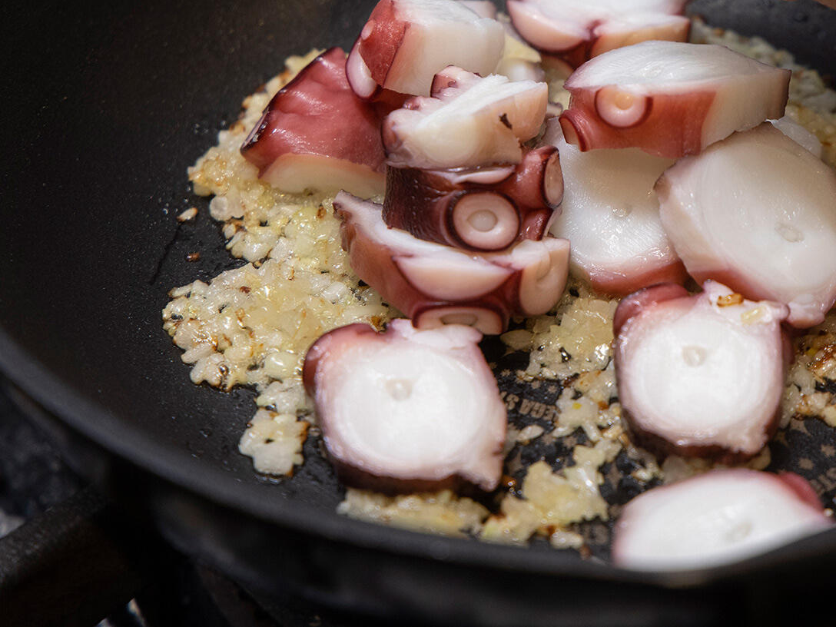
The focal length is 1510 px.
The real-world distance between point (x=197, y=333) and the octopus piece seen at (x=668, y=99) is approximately 9.3 centimeters.
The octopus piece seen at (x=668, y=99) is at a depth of 25.9 centimeters.
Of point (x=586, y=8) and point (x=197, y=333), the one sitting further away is point (x=586, y=8).
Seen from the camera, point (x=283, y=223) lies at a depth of 28.3 centimeters.
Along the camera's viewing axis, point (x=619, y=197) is 27.3 centimeters out.
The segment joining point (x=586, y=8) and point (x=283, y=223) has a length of 7.6 centimeters.
